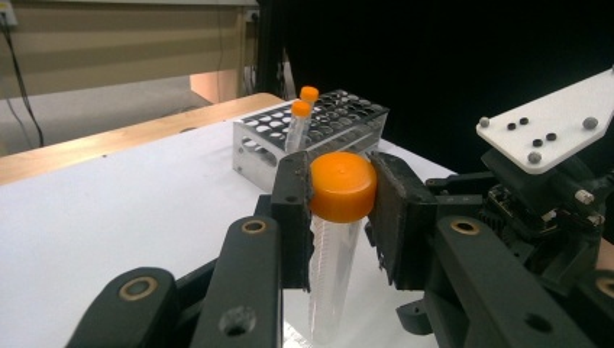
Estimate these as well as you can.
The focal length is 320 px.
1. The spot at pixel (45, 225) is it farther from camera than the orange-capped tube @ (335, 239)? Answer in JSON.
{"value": true}
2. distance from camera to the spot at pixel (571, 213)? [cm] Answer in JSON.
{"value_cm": 18}
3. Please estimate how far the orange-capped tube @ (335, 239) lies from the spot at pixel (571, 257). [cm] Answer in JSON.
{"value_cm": 15}
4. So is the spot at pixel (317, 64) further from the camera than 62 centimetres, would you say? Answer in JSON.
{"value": true}
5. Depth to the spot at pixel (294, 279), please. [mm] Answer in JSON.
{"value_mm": 85}
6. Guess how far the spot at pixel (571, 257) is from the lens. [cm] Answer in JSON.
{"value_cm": 17}
